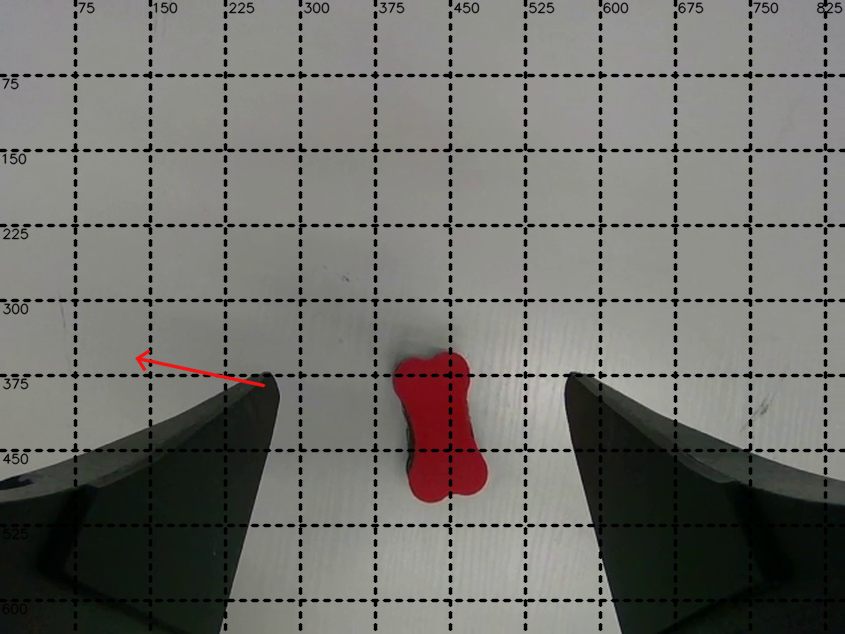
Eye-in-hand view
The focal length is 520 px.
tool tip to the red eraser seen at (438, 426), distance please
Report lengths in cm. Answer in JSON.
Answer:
{"answer_cm": 11.5}
